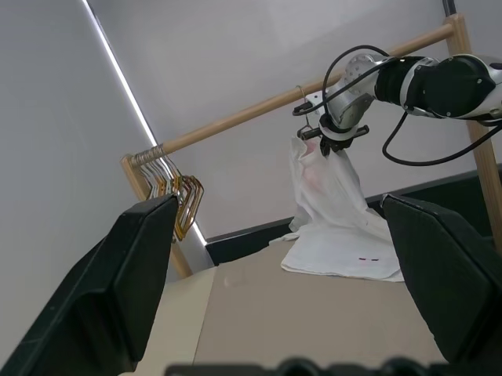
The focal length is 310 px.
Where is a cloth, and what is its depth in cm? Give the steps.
Position in the image: (343, 240)
Endpoints: (339, 275), (350, 162)
Size in the image = sqrt((350 - 339)**2 + (275 - 162)**2) = 114 px
Physical size ~ 21.5 cm
Depth = focal length * physical size / size in the image = 310 * 21.5 / 114 = 58.5 cm
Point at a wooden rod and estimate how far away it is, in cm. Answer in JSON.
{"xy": [459, 45], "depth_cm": 58.3}
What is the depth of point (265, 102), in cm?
68.5
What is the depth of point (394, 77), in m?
0.383
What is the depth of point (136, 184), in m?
0.724
